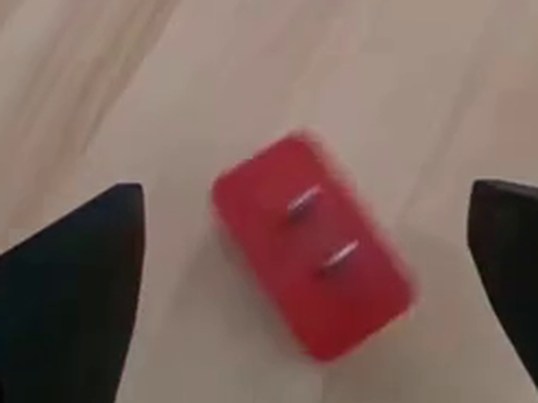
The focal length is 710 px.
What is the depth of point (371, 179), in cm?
21.6
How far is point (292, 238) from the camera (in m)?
0.154
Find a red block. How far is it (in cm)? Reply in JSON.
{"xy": [312, 245], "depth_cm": 15.3}
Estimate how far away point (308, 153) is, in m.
0.160
